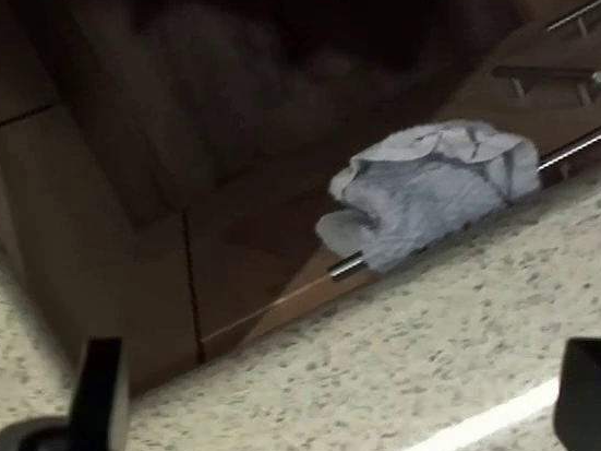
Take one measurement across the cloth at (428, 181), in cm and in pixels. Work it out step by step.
True size ≈ 15.0 cm
Edge pixels: (320, 239), (515, 135)
Size in pixels = √((515 - 320)² + (239 - 135)²) = 221 px
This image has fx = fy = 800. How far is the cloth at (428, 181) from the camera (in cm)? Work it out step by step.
Distance = focal length · true size / size in pixels = 800 · 15.0 / 221 = 54.3 cm
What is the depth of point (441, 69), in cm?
125.9
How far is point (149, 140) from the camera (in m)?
1.270
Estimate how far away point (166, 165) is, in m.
1.282
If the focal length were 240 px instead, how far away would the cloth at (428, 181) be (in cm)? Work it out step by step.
Distance = focal length · true size / size in pixels = 240 · 15.0 / 221 = 16.3 cm
